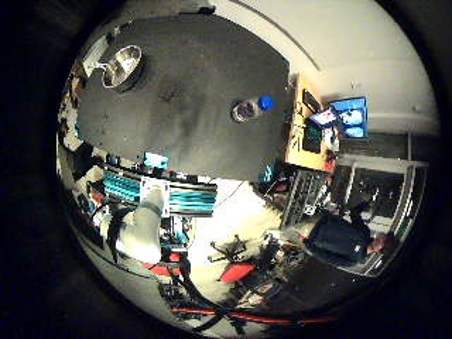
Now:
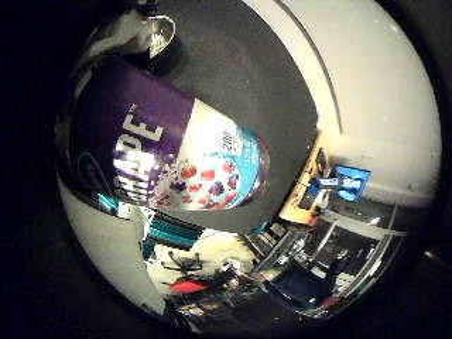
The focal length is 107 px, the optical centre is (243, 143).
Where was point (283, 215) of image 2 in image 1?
[289, 160]
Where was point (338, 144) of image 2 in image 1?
[321, 81]
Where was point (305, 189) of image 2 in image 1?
[303, 131]
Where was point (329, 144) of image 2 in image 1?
[312, 83]
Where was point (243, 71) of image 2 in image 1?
[199, 51]
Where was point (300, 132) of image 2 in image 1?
[270, 78]
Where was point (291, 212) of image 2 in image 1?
[297, 156]
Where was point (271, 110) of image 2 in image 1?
[233, 68]
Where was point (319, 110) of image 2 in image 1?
[287, 57]
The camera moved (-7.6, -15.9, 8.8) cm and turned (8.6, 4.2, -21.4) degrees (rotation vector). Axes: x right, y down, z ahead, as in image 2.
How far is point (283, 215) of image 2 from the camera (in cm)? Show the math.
Match in image 1: (289, 160)
Lens distortion: too large to triangulate
Depth by eye ≈ 57.2 cm
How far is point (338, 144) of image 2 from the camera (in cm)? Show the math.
Match in image 1: (321, 81)
Lens distortion: too large to triangulate
Depth by eye ≈ 80.4 cm
